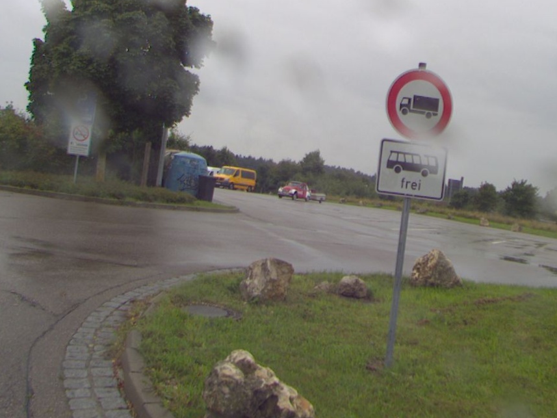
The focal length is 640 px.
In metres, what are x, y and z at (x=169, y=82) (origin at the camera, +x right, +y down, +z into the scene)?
(-3.04, -3.45, 18.15)

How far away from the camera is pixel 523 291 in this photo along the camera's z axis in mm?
9743

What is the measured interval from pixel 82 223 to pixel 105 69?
6927 millimetres

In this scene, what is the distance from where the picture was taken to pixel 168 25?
747 inches

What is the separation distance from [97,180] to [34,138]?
15.2ft

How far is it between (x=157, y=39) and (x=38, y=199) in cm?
526

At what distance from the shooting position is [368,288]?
328 inches

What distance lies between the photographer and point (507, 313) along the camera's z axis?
783 cm

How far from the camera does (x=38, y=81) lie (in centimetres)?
2788

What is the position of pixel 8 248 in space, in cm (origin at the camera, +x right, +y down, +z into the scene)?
(-349, 49, 869)

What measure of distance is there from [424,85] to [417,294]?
3.99 metres

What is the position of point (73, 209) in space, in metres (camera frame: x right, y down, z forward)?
(-4.57, 0.00, 14.78)

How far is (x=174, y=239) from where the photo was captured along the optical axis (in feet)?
38.2

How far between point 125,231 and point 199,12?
986cm

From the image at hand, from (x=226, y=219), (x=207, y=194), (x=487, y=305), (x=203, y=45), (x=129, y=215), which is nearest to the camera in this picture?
(x=487, y=305)

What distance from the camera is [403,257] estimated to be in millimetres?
13068

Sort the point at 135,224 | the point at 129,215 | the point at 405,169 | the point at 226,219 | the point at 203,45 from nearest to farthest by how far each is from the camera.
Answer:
the point at 405,169
the point at 135,224
the point at 129,215
the point at 226,219
the point at 203,45

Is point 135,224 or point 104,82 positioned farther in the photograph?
point 104,82

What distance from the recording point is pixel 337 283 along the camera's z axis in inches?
337

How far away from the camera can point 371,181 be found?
5437mm

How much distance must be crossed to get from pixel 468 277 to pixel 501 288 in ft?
2.71

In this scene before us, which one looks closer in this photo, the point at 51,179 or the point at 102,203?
the point at 102,203

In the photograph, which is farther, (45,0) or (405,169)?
(45,0)
